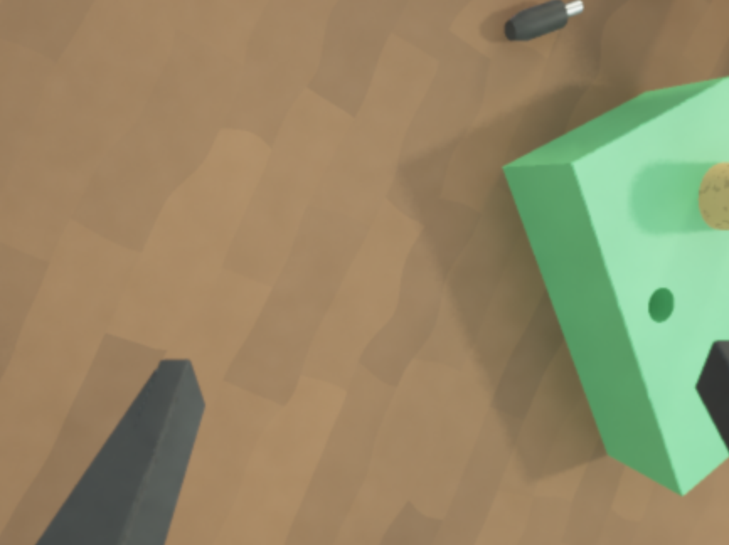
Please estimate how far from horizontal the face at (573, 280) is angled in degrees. 90
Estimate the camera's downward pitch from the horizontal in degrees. 68
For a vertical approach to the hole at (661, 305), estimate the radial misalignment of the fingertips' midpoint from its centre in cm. 12
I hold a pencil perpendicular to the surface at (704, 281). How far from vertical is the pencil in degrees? 0
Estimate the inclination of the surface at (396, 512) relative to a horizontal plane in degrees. 0
